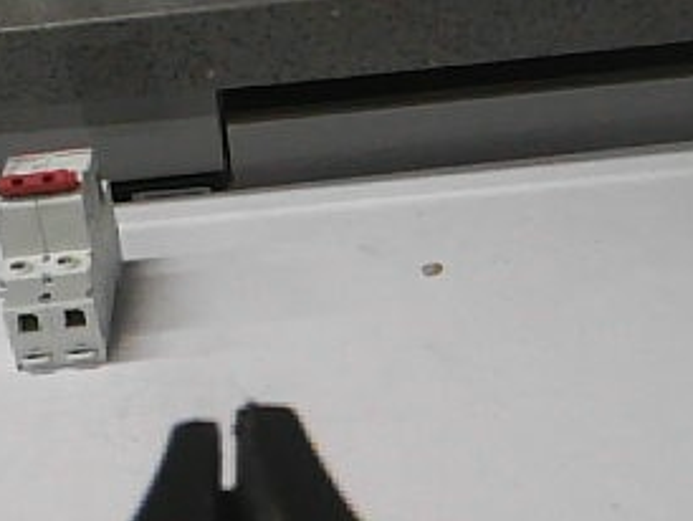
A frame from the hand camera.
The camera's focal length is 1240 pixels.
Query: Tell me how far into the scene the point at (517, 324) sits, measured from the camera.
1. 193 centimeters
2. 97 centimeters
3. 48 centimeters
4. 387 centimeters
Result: 3
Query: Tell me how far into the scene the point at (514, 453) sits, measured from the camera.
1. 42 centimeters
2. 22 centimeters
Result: 1
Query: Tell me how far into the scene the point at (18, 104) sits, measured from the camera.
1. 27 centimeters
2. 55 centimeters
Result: 2
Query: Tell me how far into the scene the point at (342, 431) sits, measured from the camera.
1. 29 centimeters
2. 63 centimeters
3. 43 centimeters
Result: 3
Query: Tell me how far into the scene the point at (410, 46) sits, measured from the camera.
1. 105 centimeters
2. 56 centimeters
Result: 2
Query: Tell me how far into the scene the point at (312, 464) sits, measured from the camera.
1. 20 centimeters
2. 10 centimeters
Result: 2
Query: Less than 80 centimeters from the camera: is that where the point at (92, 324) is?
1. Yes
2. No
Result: 1
